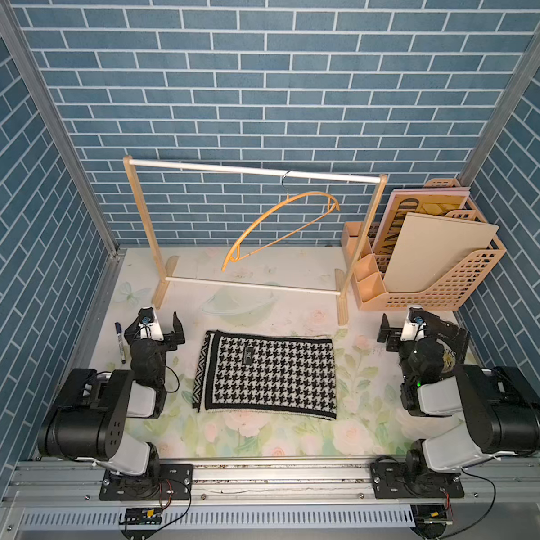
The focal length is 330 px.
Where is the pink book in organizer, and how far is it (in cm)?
(402, 202), 97.2 cm
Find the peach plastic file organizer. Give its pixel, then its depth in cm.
(431, 254), 95.6 cm
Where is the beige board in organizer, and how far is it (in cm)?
(431, 243), 93.8 cm
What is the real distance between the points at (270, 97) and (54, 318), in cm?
83.5
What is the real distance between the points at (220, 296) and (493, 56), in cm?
95.5
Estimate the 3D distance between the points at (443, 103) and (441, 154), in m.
0.159
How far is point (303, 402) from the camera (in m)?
0.851
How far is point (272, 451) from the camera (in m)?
0.797
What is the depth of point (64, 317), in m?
0.973
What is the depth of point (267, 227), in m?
1.219
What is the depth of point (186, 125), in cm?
92.0
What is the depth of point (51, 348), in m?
0.905
